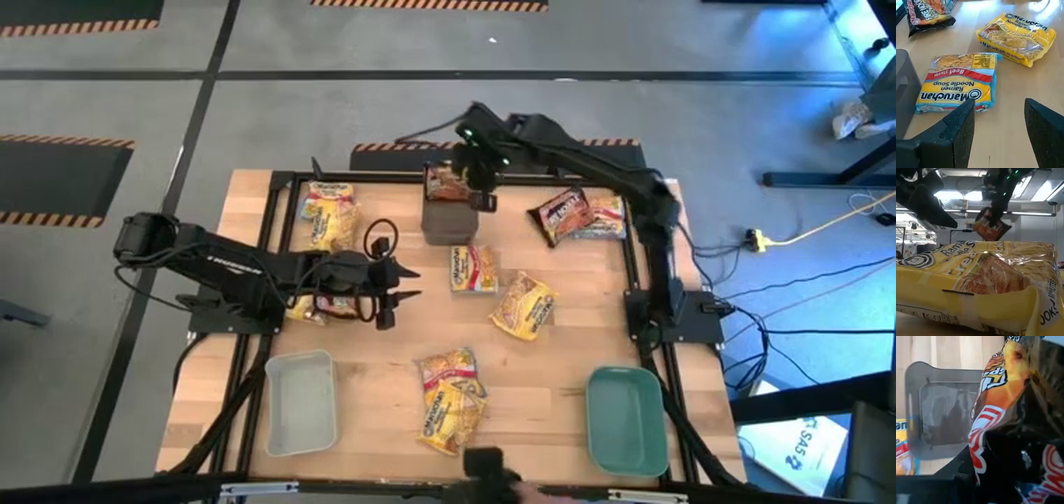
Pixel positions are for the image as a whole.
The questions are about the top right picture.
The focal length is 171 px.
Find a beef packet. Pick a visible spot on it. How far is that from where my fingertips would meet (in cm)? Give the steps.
Where the fingertips would meet: pixel (999, 104), depth ≈ 11.0 cm
Beef packet: pixel (956, 81), depth ≈ 27.9 cm
Forward = object depth − fingertip depth = 27.9 − 11.0 = 16.9 cm
Right of the fingertips ≈ -5.3 cm
Down from the fingertips ≈ -0.8 cm
Straight-line distance = √(forward² + right² + down²) = √(16.9² + (-5.3)² + (-0.8)²) = 17.7 cm
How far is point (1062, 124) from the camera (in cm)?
7.1
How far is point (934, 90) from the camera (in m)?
0.275
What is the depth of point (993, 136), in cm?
24.1
